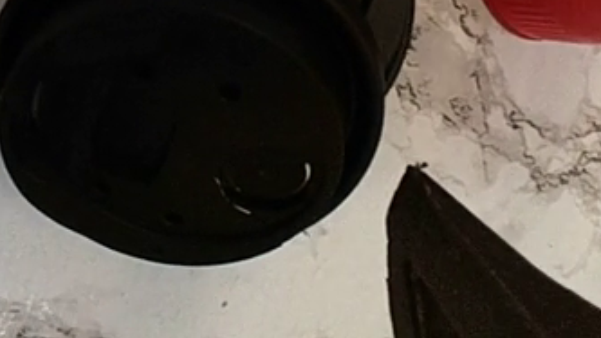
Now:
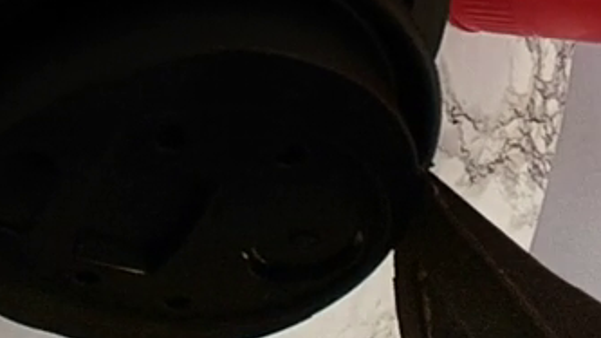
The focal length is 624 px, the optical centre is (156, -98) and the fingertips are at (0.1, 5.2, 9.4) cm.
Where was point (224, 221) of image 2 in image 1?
[193, 146]
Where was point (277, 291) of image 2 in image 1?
[250, 219]
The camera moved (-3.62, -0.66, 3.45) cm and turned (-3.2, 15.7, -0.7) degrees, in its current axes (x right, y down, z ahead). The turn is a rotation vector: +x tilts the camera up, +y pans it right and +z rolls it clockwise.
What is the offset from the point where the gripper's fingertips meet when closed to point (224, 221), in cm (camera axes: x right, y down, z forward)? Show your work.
Same point in image 1: (193, 146)
Lens distortion: large, but it mostly cancels out here
Without the rotation = (193, 146) rotated by (3.2, -15.7, 0.7) degrees = (18, 111)
Disparity in x = 18 − 224 = -206 px
Pixels from centre = 18 − 156 = -138 px
Depth = (focal length × move right − pixels from centre × move ahead) ÷ disparity = (624 × (-3.62) − (-138) × 3.45) ÷ (-206) = (-2258.88 − (-476.1)) ÷ (-206) = -1782.78 ÷ (-206) = 8.7 cm
Right of the camera ≈ 1.0 cm
Down from the camera ≈ 4.9 cm
From the fingertips = (right, down, depth) − fingertips = (1.0, 4.9, 8.7) − (0.1, 5.2, 9.4) = (0.9, -0.3, -0.7) cm
Between the fingers? yes
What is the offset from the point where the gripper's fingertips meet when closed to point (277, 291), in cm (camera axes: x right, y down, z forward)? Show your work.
Same point in image 1: (250, 219)
Lens distortion: large, but it mostly cancels out here
Without the rotation = (250, 219) rotated by (3.2, -15.7, 0.7) degrees = (74, 176)
Disparity in x = 74 − 277 = -203 px
Pixels from centre = 74 − 156 = -82 px
Depth = (focal length × move right − pixels from centre × move ahead) ÷ disparity = (624 × (-3.62) − (-82) × 3.45) ÷ (-203) = (-2258.88 − (-282.9)) ÷ (-203) = -1975.98 ÷ (-203) = 9.7 cm
Right of the camera ≈ 2.2 cm
Down from the camera ≈ 7.1 cm
From the fingertips = (right, down, depth) − fingertips = (2.2, 7.1, 9.7) − (0.1, 5.2, 9.4) = (2.1, 1.9, 0.3) cm
Between the fingers? no
